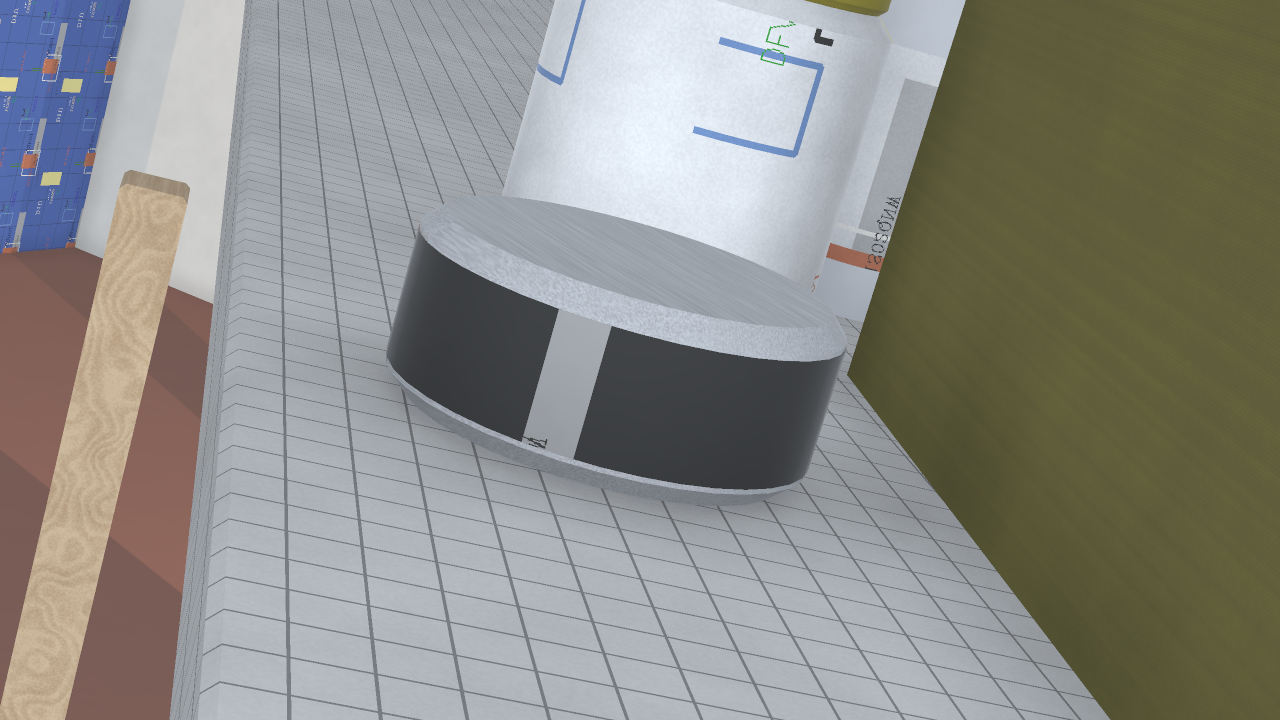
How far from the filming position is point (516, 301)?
0.38 metres

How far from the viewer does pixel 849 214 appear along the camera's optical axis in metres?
0.60

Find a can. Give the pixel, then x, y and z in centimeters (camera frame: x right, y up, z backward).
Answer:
(613, 351), at (-0.5, 0.1, -37.4)

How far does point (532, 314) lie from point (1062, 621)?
4.16 inches

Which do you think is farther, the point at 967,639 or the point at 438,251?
the point at 438,251

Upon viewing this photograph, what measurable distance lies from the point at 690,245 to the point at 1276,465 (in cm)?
16.0

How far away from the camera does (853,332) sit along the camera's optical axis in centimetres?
58.9

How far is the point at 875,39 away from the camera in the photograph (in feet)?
1.71

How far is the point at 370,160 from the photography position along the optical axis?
63.3 cm

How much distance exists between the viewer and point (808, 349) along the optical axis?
0.39 metres

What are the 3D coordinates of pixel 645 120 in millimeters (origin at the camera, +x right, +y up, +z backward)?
(1, 56, -508)

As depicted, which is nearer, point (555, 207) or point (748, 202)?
point (555, 207)

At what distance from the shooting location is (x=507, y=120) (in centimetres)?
79.0

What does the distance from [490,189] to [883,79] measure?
126 millimetres

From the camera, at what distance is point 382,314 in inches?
18.15

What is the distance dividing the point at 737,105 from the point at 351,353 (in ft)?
0.42

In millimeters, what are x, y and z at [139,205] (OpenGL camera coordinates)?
(-367, 113, -1579)

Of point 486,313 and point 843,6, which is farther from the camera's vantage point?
point 843,6
